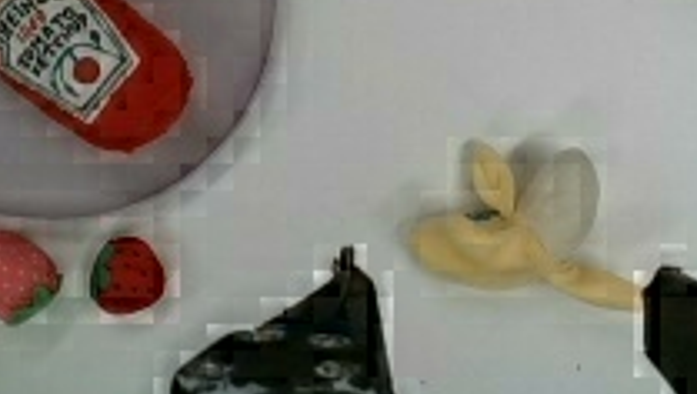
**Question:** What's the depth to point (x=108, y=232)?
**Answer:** 21.9 inches

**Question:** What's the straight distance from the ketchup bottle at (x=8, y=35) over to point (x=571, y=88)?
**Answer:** 11.6 inches

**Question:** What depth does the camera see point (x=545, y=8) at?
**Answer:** 22.0 inches

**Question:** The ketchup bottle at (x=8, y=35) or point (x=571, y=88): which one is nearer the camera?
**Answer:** The ketchup bottle at (x=8, y=35)

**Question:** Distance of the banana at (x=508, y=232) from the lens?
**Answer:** 21.8 inches

